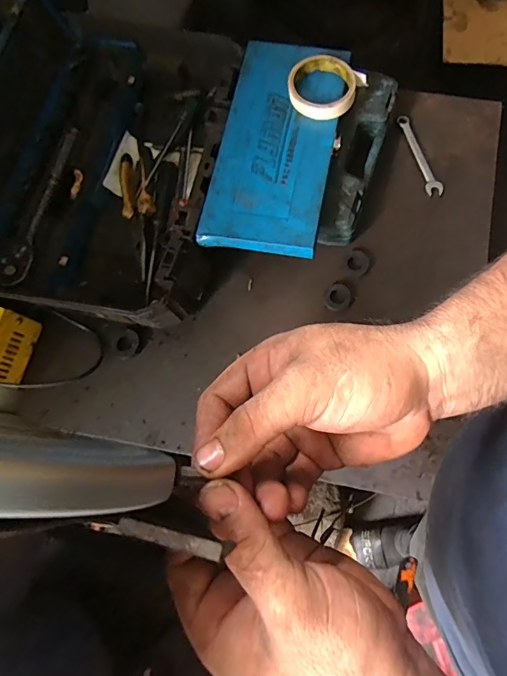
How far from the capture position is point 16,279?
0.62 metres

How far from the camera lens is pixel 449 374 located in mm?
189

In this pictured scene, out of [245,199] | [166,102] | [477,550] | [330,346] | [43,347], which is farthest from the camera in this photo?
[166,102]

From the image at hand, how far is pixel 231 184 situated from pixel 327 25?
1.62 metres

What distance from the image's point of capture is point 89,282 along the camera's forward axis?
640 mm

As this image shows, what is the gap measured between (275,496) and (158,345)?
0.43 meters

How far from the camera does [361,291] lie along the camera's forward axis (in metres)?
0.57

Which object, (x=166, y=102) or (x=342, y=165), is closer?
(x=342, y=165)

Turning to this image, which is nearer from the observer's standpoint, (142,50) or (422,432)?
(422,432)

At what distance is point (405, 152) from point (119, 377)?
1.725 feet

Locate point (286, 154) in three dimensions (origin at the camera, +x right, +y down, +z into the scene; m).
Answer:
(0.052, -0.245, 0.547)

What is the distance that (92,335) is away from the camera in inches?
24.41

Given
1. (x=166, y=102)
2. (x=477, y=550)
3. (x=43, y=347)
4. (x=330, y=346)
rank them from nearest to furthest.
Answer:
(x=330, y=346), (x=477, y=550), (x=43, y=347), (x=166, y=102)

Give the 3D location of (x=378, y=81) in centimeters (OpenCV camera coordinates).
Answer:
(18.9, -37.8, 57.8)

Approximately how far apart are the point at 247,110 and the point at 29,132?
30.4 cm

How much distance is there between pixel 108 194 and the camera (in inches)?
25.72

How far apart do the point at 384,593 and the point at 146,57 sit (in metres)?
0.78

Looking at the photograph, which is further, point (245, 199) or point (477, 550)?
point (245, 199)

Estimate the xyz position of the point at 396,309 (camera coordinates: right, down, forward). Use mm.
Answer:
(207, -42, 558)

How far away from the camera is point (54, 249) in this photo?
25.30 inches

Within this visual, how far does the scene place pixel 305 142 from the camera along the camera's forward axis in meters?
0.55

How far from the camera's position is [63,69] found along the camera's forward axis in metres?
0.68

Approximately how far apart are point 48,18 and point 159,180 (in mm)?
294
